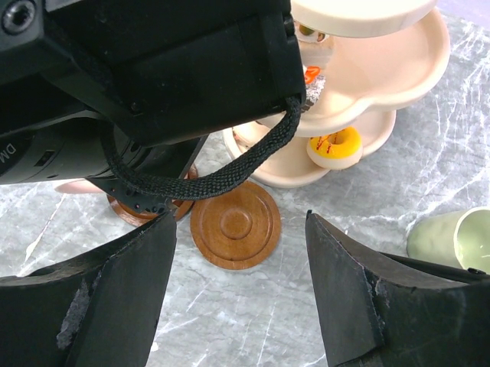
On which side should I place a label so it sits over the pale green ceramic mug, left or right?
right
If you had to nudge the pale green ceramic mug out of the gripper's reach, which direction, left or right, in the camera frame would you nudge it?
right
